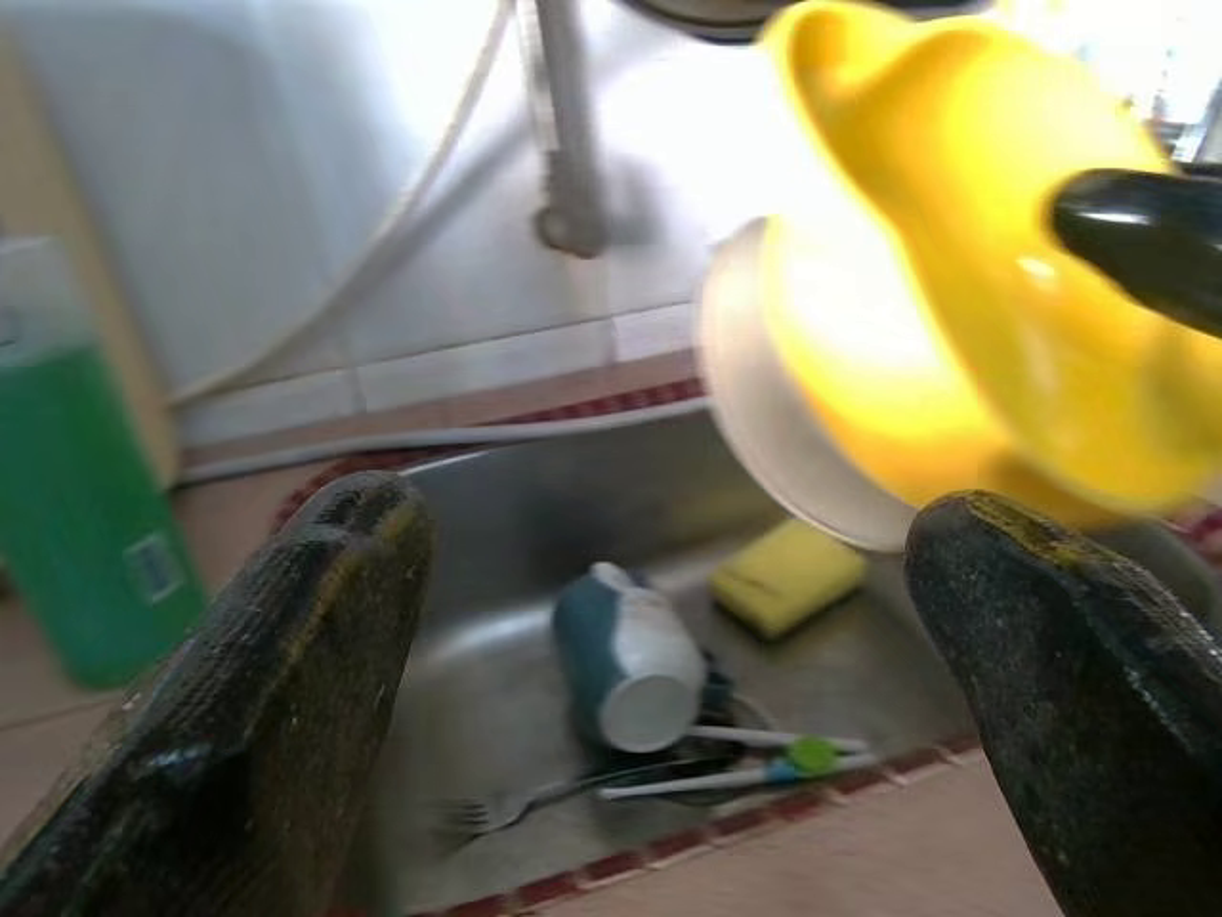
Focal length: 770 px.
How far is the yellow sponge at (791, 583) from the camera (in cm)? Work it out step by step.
Real size ~ 6.8 cm
Opposite edges: (763, 538), (811, 614)
Size in pixels = sqrt((811 - 763)**2 + (614 - 538)**2) = 90 px
Depth = focal length * real size / size in pixels = 770 * 6.8 / 90 = 58.2 cm
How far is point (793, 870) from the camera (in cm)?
21.0
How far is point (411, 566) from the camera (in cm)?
9.3
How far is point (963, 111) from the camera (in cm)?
17.5
